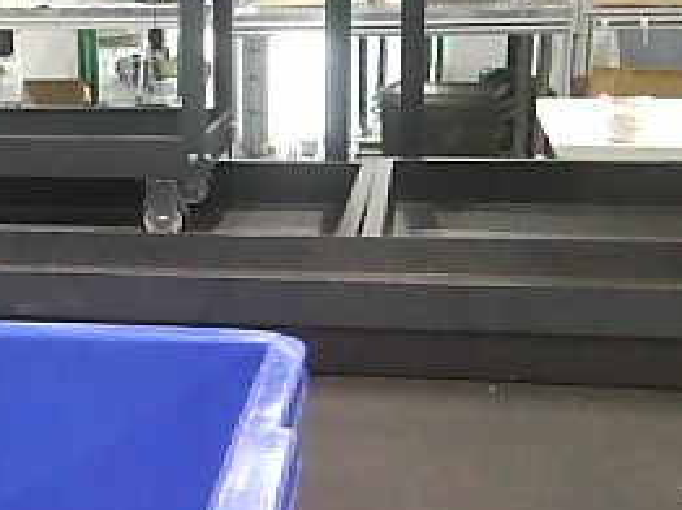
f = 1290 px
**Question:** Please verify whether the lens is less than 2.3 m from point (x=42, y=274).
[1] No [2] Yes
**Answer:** 2

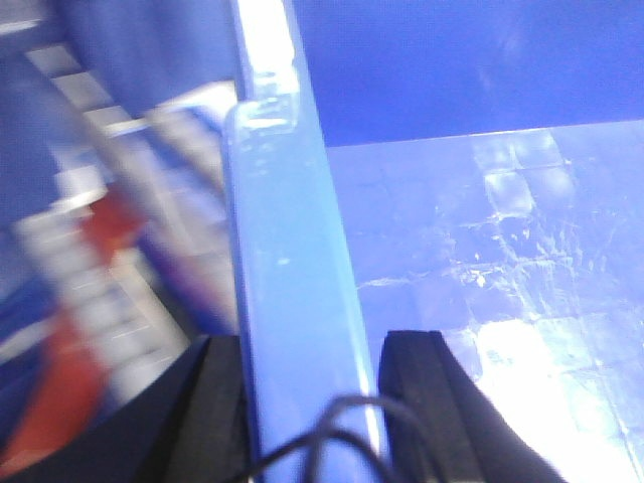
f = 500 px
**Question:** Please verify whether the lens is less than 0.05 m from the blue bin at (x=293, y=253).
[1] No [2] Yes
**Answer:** 1

